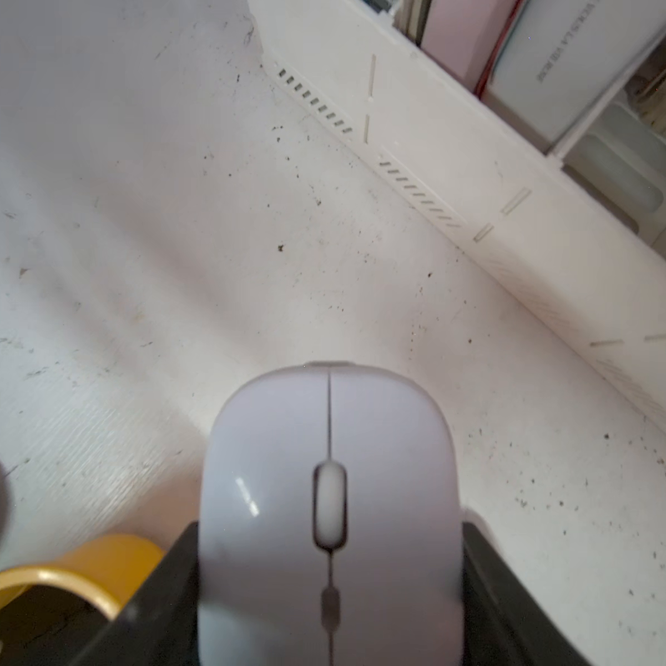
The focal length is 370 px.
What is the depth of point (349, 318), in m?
0.218
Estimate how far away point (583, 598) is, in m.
0.206
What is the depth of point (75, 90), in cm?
23.1
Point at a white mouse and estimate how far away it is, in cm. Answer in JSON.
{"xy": [332, 549], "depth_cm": 7.8}
